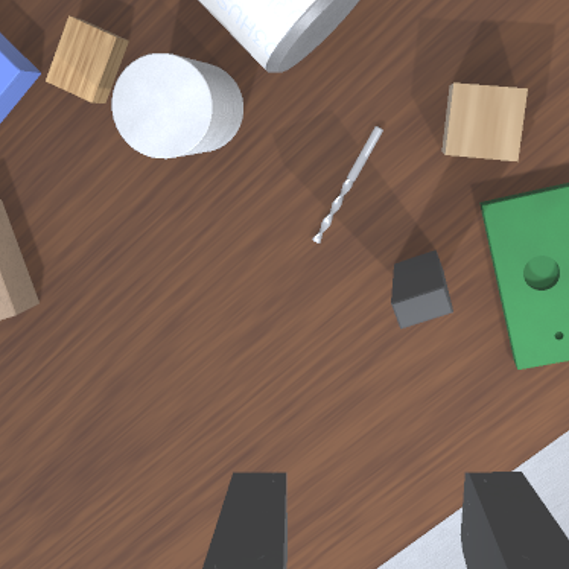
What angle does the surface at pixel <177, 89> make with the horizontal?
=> roughly 0 deg
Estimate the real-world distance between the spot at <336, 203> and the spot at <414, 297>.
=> roughly 10.4 centimeters
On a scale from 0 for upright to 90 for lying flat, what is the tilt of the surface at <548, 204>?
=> roughly 90 deg
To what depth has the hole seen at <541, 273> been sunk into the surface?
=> roughly 0.7 centimeters
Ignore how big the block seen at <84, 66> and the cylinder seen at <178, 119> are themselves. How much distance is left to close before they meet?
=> roughly 2.8 centimeters
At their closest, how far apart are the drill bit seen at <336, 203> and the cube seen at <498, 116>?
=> roughly 3.3 centimeters
